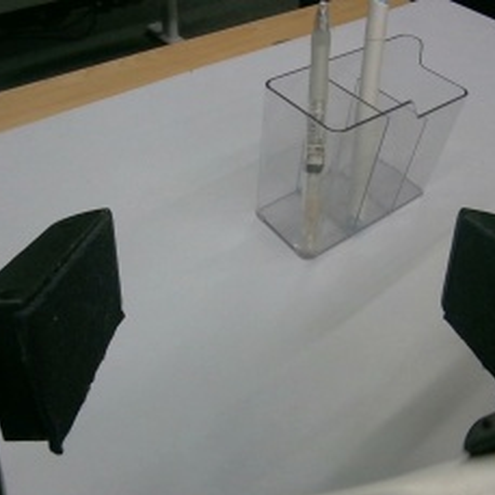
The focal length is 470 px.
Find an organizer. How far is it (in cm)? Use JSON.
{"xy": [383, 137], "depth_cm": 26.8}
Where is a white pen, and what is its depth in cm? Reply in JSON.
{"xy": [377, 27], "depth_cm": 28.9}
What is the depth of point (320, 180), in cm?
26.4
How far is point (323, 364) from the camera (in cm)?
26.5
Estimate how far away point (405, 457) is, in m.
0.23
